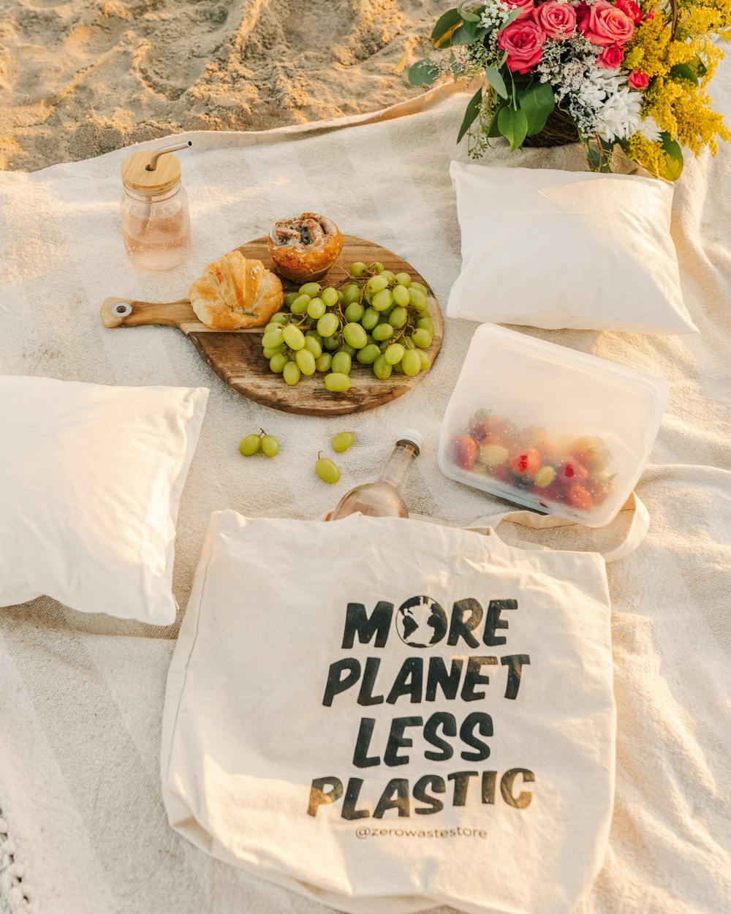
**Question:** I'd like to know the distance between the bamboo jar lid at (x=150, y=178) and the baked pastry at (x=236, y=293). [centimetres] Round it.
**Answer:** I get 18 centimetres.

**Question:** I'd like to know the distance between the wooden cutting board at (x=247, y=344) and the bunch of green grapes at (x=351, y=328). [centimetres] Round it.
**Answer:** I get 14 centimetres.

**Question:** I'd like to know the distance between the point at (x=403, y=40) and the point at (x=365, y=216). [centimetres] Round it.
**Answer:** I get 49 centimetres.

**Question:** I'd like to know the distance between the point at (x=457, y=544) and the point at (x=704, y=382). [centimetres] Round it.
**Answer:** I get 49 centimetres.

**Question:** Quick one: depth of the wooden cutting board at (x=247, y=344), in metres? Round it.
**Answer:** Close to 1.34 metres.

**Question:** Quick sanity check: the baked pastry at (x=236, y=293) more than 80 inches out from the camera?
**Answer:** No.

